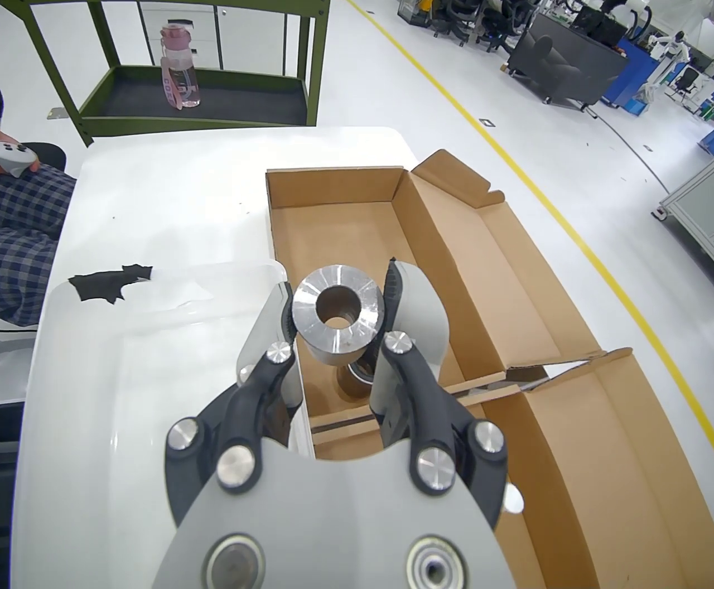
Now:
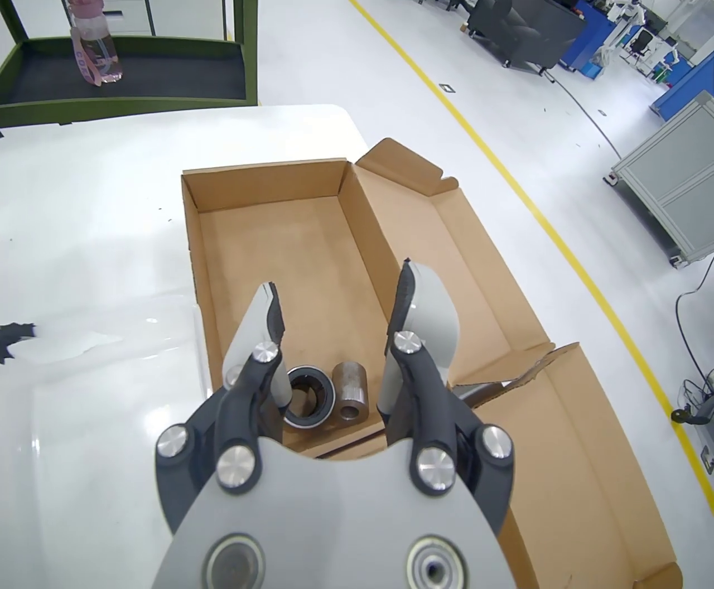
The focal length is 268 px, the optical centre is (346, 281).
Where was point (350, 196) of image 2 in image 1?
[404, 200]
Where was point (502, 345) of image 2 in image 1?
[551, 350]
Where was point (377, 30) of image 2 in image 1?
[421, 71]
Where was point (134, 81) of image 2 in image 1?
[209, 107]
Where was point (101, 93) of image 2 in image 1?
[181, 115]
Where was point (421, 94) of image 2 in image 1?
[462, 128]
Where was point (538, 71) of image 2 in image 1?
[579, 107]
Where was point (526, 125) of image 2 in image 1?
[567, 158]
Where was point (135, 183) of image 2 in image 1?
[220, 182]
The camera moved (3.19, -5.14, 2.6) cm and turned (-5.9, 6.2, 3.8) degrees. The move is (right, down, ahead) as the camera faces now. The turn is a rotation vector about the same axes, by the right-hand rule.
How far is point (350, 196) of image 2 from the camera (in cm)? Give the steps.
Match in image 1: (404, 200)
Lens distortion: small
With the camera's turn undone = (404, 200) rotated by (5.9, -6.2, -3.8) degrees = (369, 168)
Disparity in y = 168 − 196 = -28 px
Pixels from centre = 168 − 281 = -113 px
Depth = (focal length × move down − pixels from centre × move ahead) ÷ disparity = (268 × (-5.14) − (-113) × 2.6) ÷ (-28) = (-1377.52 − (-293.8)) ÷ (-28) = -1083.72 ÷ (-28) = 38.7 cm
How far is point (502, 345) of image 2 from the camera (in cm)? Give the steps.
Match in image 1: (551, 350)
Lens distortion: too large to triangulate
Depth ≈ 38.1 cm
